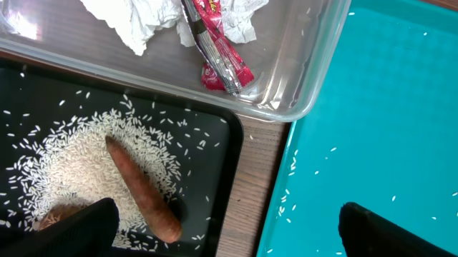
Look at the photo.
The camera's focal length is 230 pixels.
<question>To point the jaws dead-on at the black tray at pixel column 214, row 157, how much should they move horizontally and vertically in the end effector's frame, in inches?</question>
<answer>To line the gripper up with the black tray at pixel column 214, row 157 in its own frame, it should move 0.7 inches left and 2.6 inches down.</answer>
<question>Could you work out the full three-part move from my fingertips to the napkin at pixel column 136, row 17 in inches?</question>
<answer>That's 3.2 inches left, 2.8 inches up and 5.9 inches forward.</answer>
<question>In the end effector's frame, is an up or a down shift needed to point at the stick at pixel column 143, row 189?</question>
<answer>For pointing at the stick at pixel column 143, row 189, the required vertical shift in the end effector's frame is down.</answer>
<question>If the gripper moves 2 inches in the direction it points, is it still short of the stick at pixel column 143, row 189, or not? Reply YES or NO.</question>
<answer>YES</answer>
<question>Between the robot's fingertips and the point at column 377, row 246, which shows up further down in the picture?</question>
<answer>The point at column 377, row 246 is further down in the picture.</answer>
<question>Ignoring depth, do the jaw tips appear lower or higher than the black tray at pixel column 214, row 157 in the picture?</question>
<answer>The jaw tips are lower in the picture.</answer>
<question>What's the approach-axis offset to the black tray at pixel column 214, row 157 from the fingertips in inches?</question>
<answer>Around 5.7 inches forward.</answer>
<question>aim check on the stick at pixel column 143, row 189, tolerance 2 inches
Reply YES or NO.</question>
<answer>NO</answer>
